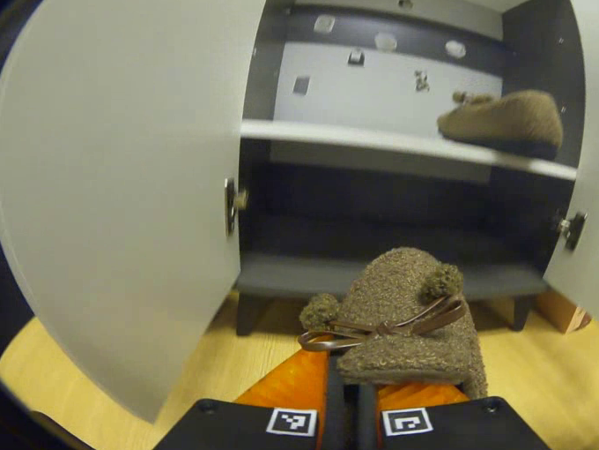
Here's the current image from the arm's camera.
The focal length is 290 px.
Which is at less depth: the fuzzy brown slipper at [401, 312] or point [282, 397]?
point [282, 397]
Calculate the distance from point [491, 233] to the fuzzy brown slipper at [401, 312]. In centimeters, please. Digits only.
53.7
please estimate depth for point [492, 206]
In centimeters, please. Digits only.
51.5
